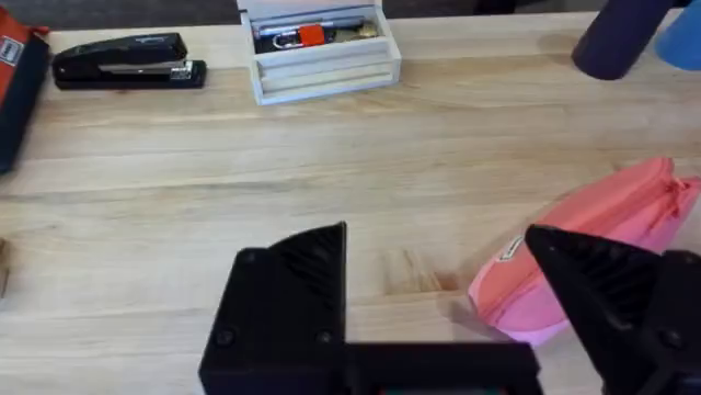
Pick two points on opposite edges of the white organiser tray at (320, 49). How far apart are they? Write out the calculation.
Actual size ≈ 17.4 cm
Edge pixels: (254, 52), (390, 30)
Apparent size = √((390 - 254)² + (52 - 30)²) = 138 px
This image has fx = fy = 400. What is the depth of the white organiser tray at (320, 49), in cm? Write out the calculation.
Distance = focal length × actual size / apparent size = 400 × 17.4 / 138 = 50.4 cm
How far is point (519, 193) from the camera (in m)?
0.441
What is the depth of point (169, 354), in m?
0.357
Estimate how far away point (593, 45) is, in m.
0.510
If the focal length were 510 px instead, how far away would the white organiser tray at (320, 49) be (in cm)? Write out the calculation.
Distance = focal length × actual size / apparent size = 510 × 17.4 / 138 = 64.3 cm
